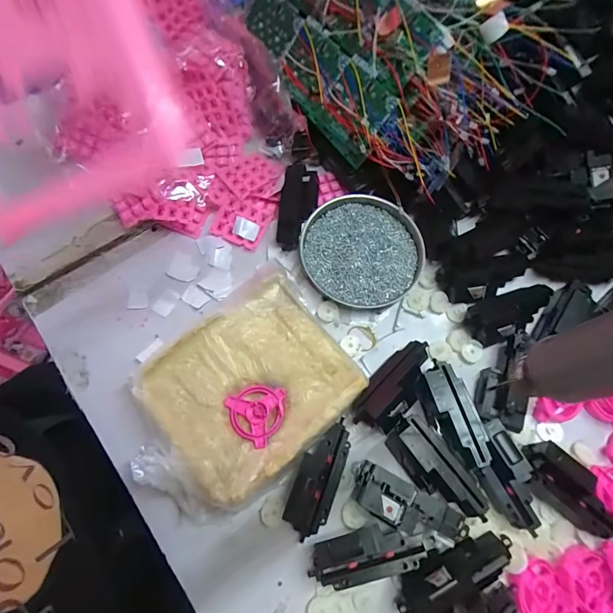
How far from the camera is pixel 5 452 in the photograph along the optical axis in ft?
0.828

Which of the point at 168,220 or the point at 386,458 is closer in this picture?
the point at 386,458

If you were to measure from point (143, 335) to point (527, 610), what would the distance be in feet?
1.425

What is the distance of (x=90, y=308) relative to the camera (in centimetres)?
40.6

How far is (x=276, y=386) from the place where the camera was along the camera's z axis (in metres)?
0.363

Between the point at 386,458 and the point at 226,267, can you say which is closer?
the point at 386,458

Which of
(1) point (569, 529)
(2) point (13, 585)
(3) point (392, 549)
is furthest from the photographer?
(1) point (569, 529)

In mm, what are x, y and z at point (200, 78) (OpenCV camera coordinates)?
(-123, -264, 427)

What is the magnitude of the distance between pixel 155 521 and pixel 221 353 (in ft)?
0.523

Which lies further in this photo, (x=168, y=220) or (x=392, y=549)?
(x=168, y=220)

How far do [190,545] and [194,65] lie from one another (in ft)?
1.642

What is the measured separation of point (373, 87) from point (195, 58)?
0.202m

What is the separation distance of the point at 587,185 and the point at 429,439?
31.0cm

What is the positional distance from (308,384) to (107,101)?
1.208 ft

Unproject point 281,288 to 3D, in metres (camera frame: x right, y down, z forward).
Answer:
(-0.026, -0.019, 0.389)

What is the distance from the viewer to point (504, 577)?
32.0 centimetres

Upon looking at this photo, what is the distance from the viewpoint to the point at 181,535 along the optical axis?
1.105 feet

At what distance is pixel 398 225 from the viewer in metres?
0.437

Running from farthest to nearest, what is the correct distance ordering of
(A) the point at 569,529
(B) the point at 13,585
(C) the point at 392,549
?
(A) the point at 569,529 → (C) the point at 392,549 → (B) the point at 13,585

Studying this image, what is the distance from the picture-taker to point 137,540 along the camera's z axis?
360mm

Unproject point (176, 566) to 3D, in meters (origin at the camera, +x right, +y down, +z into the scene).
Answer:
(-0.114, 0.228, 0.328)

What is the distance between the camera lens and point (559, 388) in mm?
188

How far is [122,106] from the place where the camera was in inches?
15.84
